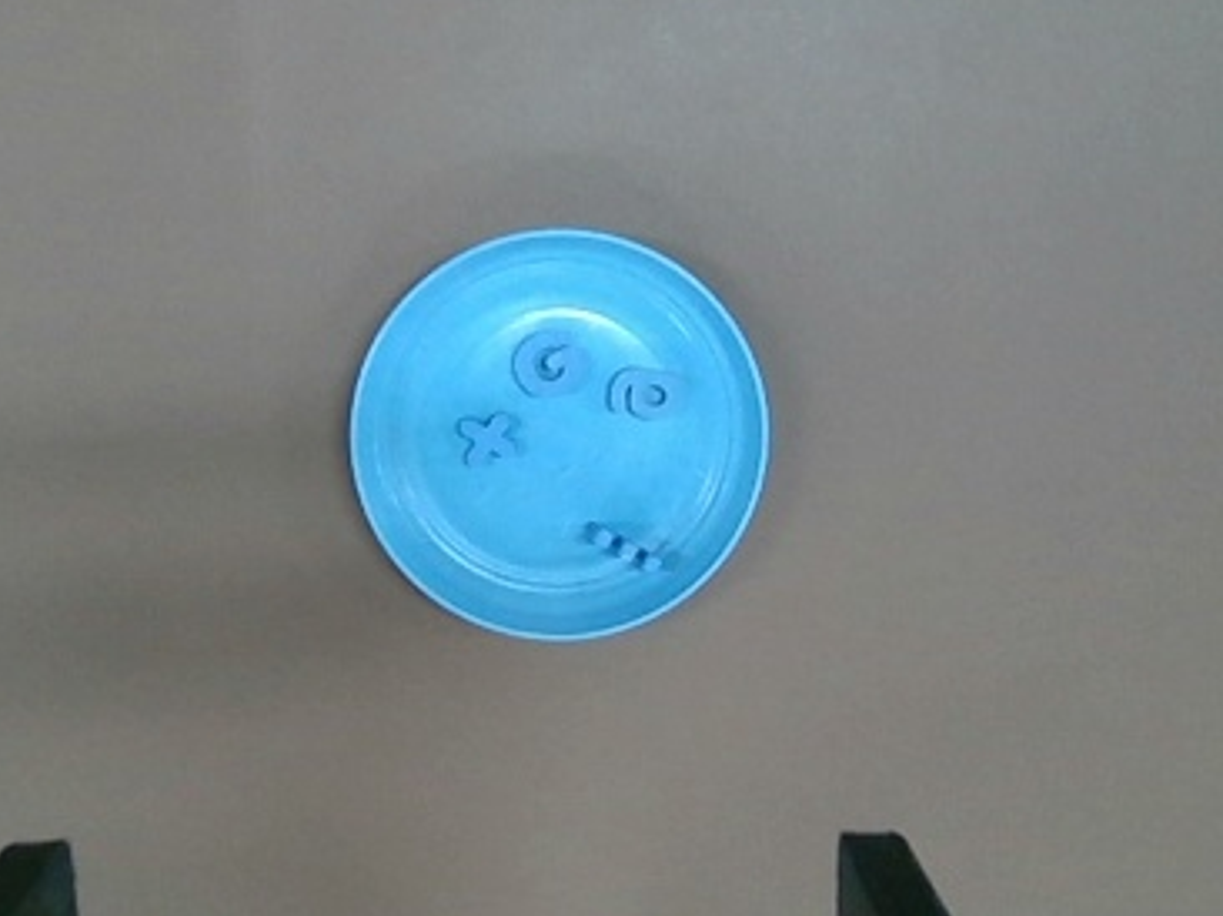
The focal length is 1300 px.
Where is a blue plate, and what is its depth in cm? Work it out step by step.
Position in the image: (559, 426)
Edges: (352, 436), (766, 436)
Size in the image = 766 - 352 = 414 px
Physical size ≈ 19.7 cm
Depth = focal length × physical size / size in the image = 1300 × 19.7 / 414 = 61.9 cm
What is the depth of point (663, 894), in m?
0.673
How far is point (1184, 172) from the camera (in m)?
0.622
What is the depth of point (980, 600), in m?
0.653
